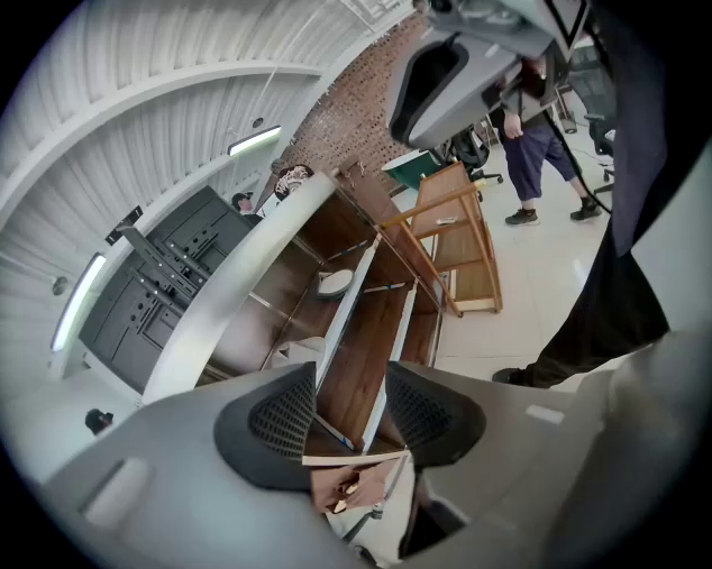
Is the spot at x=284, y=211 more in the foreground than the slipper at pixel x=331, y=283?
yes

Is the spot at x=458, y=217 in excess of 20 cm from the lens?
yes

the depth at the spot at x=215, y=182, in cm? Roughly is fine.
Approximately 256 cm.

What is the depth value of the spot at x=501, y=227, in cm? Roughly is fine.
I'd say 111 cm.

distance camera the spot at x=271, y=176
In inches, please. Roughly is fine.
Estimated at 149 in.

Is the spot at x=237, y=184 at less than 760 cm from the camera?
yes

